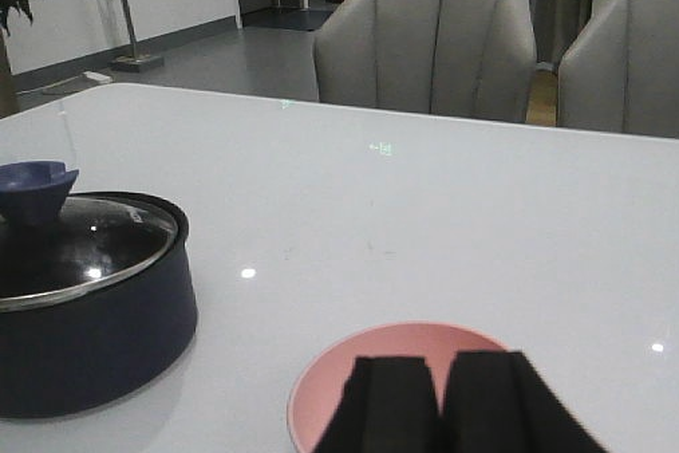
1. How far is it, along the gripper's heading, from the fingertips to the lid?
Options: 483 mm | 303 mm
303 mm
2. Would a 200 mm advance of the TCP along its approach vector fall short of the pink bowl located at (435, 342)?
Options: Yes | No
Yes
3. The gripper must shift which way to line up with the lid, left or right?
Options: right | left
left
